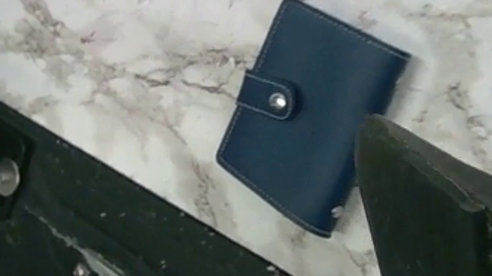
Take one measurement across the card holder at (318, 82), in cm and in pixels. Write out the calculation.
Real span ≈ 10.2 cm
Edge pixels: (266, 201), (346, 26)
Span in pixels = √((346 − 266)² + (201 − 26)²) = 192 px
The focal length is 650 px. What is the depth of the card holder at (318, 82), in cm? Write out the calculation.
Depth = focal length × real span ÷ span in pixels = 650 × 10.2 ÷ 192 = 34.5 cm
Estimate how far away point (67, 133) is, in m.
0.474
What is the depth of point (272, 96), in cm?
34.6
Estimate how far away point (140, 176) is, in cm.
42.8
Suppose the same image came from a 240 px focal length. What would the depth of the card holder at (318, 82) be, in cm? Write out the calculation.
Depth = focal length × real span ÷ span in pixels = 240 × 10.2 ÷ 192 = 12.8 cm
